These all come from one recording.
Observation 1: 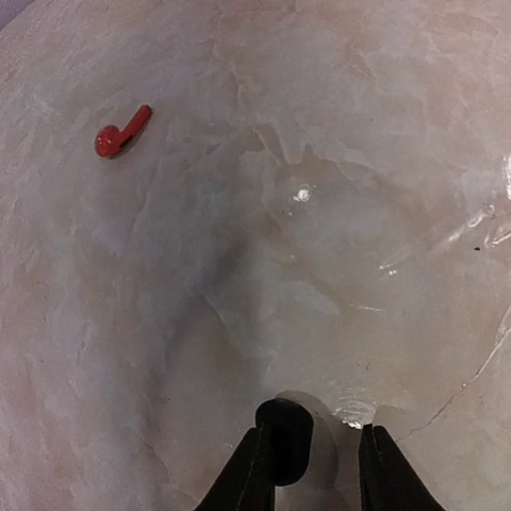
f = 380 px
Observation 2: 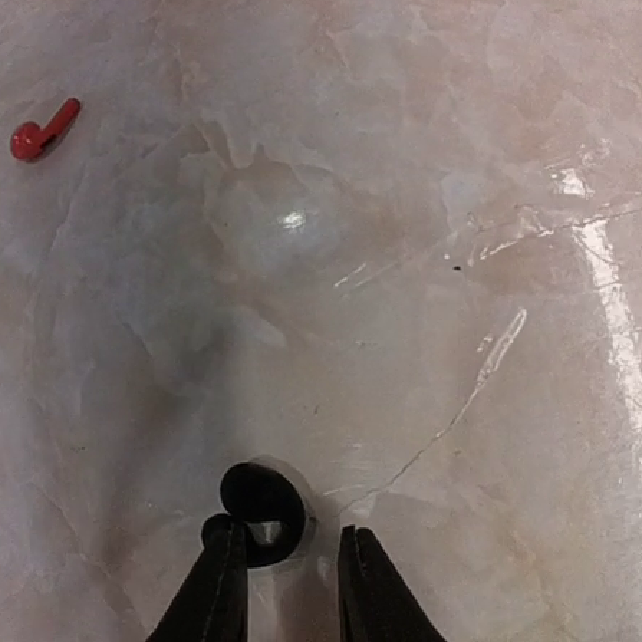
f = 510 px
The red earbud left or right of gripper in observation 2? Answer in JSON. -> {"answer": "left"}
